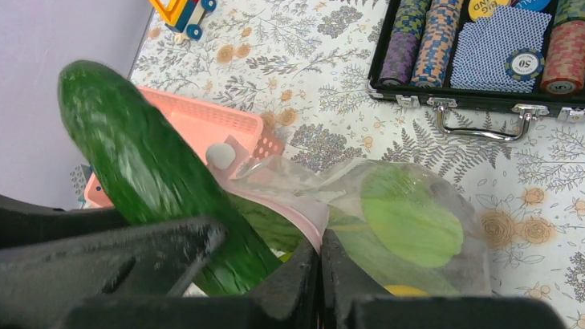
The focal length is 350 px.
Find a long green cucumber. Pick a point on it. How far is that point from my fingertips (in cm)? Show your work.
Where the fingertips would meet: pixel (320, 237), depth ≈ 14.9 cm
Long green cucumber: pixel (160, 184), depth ≈ 14.5 cm
Forward = object depth − fingertip depth = 14.5 − 14.9 = -0.4 cm
Right of the fingertips ≈ -6.8 cm
Down from the fingertips ≈ -2.2 cm
Distance = √(forward² + right² + down²) = √((-0.4)² + (-6.8)² + (-2.2)²) = 7.2 cm
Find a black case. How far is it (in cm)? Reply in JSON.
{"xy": [578, 108], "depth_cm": 35.6}
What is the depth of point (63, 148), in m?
0.721
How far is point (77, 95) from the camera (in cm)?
14.9
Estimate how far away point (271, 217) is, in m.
0.178
